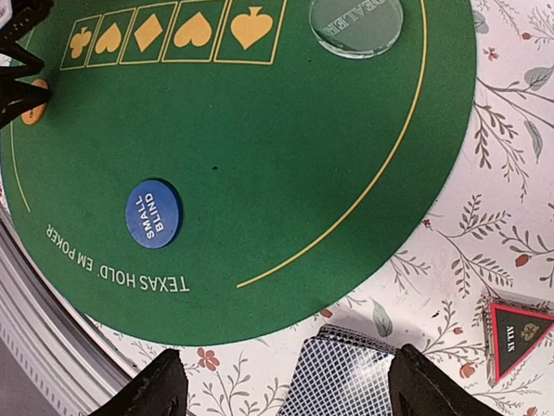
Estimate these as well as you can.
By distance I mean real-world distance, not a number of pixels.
how far apart pixel (x=340, y=175) and pixel (x=271, y=256)
6.4 cm
Depth to pixel (x=221, y=149), please.
19.9 cm
Camera distance of pixel (x=271, y=256)?
19.2 cm
What's the camera depth reading for pixel (x=340, y=175)?
18.1 cm
Pixel (x=415, y=16) is how far from the camera?
16.5 cm
